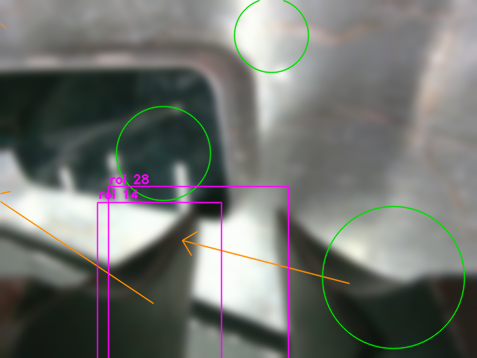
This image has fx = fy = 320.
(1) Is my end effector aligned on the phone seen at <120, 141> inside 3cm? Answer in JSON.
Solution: {"estimate": false}
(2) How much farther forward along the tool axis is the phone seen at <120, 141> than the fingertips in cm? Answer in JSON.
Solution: {"estimate_cm": 2.8}
